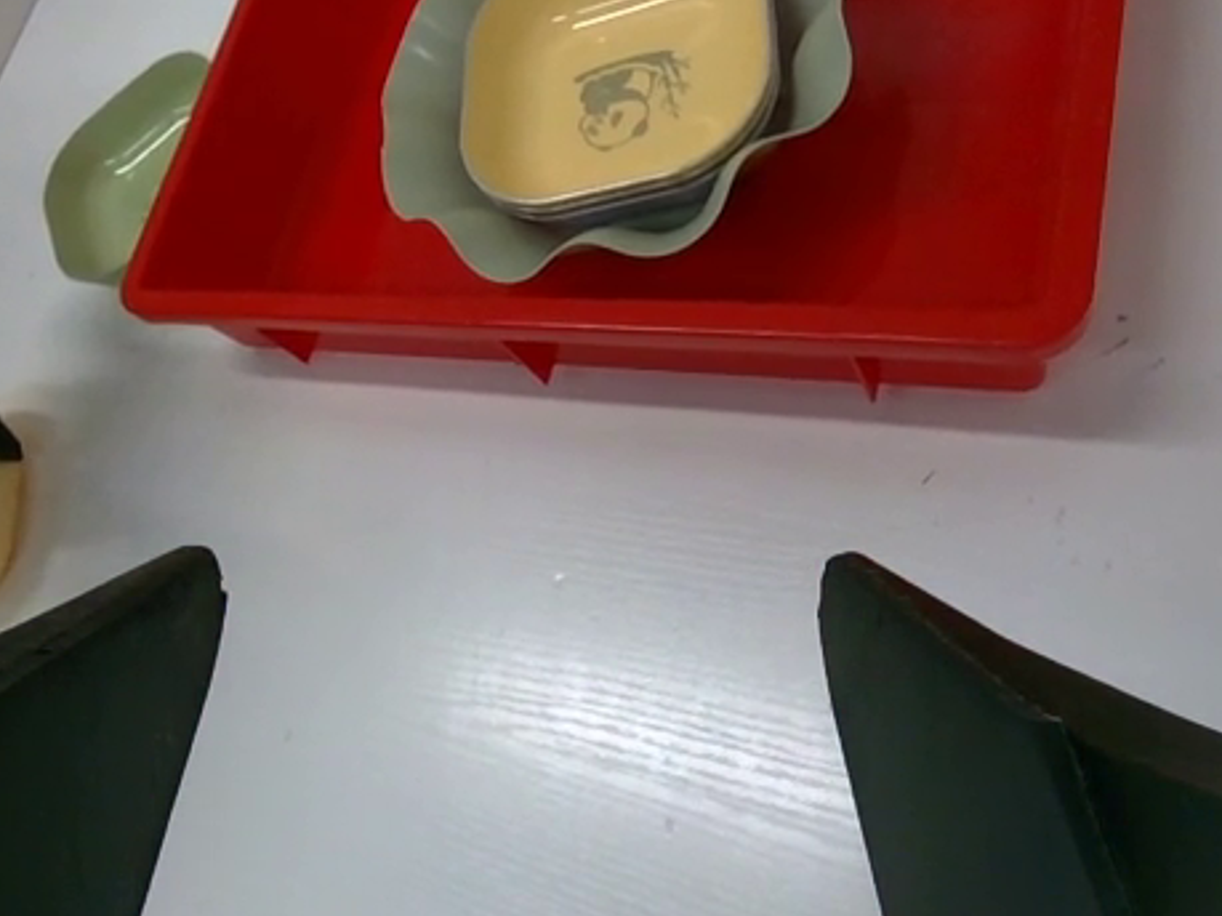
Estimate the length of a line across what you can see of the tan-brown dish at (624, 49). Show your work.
Actual span ≈ 14.5 cm
Edge pixels: (464, 96), (772, 22)
Apparent span = sqrt((772 - 464)^2 + (96 - 22)^2) = 317 px
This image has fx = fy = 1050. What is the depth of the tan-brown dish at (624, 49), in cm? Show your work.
Depth = focal length * actual span / apparent span = 1050 * 14.5 / 317 = 48.0 cm
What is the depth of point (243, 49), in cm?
55.7
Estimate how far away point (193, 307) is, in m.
0.49
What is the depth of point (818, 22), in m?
0.41
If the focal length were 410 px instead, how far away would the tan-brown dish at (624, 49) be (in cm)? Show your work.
Depth = focal length * actual span / apparent span = 410 * 14.5 / 317 = 18.8 cm
